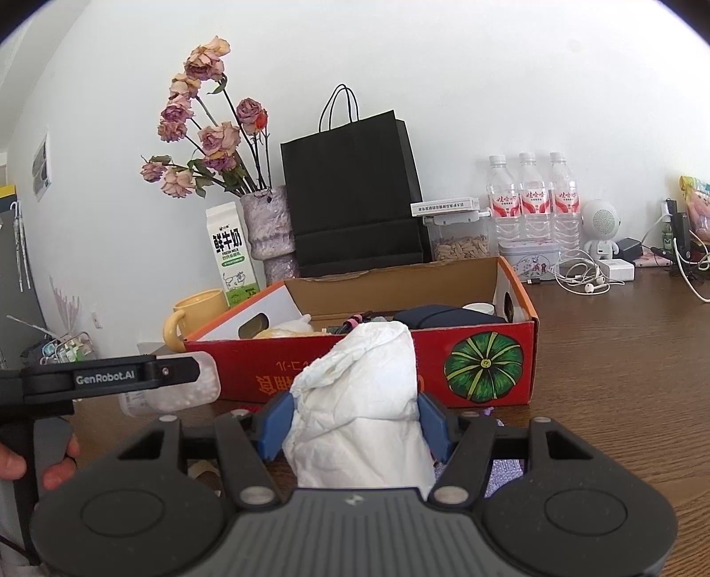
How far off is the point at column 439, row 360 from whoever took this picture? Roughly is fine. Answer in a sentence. It's roughly 0.23 metres from the lens.
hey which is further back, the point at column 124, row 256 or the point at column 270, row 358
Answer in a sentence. It would be the point at column 124, row 256.
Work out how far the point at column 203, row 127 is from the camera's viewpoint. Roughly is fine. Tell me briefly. Approximately 0.72 metres.
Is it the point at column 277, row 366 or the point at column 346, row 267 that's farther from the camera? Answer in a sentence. The point at column 346, row 267, it's more distant.
